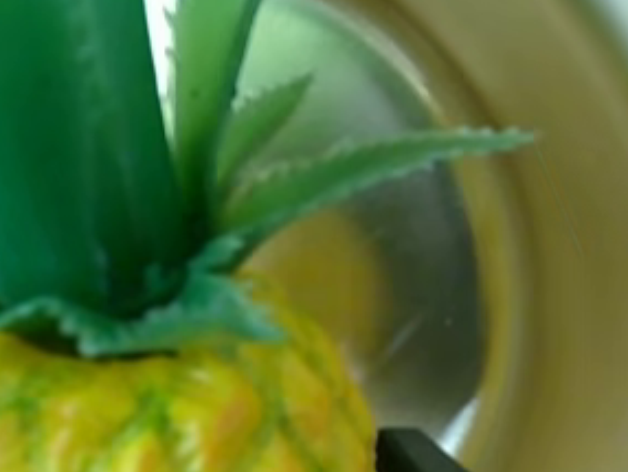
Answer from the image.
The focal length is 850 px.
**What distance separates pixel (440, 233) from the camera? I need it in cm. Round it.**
15 centimeters

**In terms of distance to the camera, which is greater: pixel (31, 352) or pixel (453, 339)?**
pixel (453, 339)

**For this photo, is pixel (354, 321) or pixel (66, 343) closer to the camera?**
pixel (66, 343)

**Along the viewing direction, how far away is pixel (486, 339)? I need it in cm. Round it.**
15 centimeters

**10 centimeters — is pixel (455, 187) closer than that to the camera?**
nope

